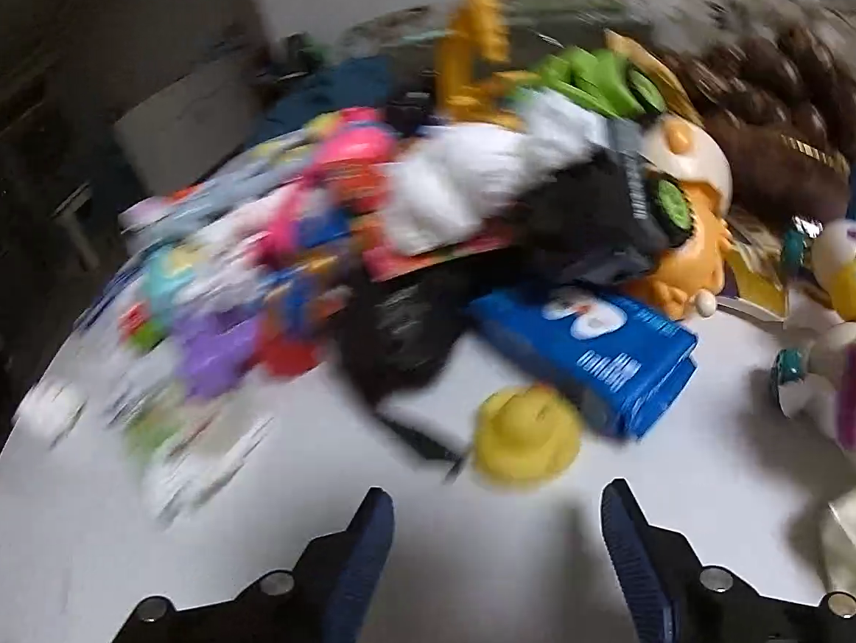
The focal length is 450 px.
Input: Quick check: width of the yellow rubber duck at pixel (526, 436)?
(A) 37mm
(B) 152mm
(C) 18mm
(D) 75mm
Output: A
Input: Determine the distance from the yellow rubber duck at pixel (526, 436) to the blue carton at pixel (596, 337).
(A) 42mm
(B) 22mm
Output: A
